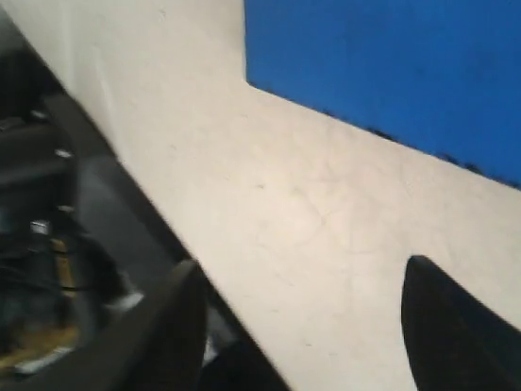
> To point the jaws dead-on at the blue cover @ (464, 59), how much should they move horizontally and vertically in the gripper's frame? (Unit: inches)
It's 2.1 inches to the right and 2.1 inches up.
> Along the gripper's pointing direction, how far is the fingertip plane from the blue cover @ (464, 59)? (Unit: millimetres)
Approximately 53 millimetres.
